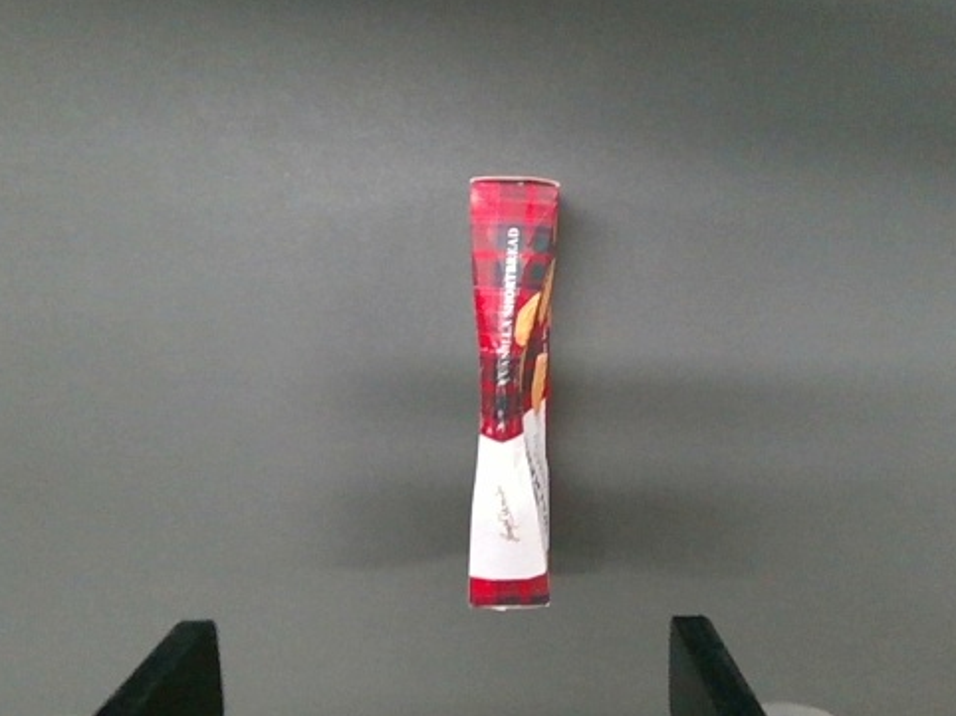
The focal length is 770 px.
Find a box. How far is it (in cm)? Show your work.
Position in the image: (514, 391)
Endpoints: (514, 177), (514, 607)
Size in pixels = 607 - 177 = 430 px
Real size ≈ 21.1 cm
Distance from the camera = focal length × real size / size in pixels = 770 × 21.1 / 430 = 37.8 cm
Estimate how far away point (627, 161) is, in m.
0.447
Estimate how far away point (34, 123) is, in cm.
44.9
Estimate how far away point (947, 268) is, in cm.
45.3
